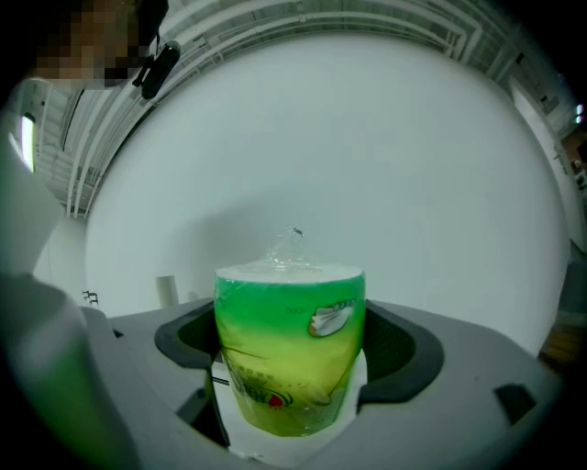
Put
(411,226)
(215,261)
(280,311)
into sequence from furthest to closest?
(215,261)
(411,226)
(280,311)

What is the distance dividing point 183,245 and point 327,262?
30.6cm

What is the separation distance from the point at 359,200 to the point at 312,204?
0.078 metres

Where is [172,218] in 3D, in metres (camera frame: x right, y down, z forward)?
(-0.303, -0.034, 0.285)

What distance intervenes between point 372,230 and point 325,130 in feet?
0.705

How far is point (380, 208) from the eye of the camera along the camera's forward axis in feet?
0.650

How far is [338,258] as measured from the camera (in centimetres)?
20.1

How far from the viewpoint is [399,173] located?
0.199 m

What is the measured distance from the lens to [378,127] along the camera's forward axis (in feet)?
0.719

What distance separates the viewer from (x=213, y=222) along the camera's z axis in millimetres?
256

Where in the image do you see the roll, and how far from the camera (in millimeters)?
[289,353], 51 millimeters

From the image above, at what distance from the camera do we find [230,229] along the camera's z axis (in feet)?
0.806

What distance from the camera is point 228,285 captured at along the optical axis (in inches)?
2.43

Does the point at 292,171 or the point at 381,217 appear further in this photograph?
the point at 292,171

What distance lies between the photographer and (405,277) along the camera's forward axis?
0.570 feet

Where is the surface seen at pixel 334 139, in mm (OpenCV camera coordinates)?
(80, -176, 233)

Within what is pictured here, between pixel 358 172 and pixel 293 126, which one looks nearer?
pixel 358 172

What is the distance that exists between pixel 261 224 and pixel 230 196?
0.093 metres
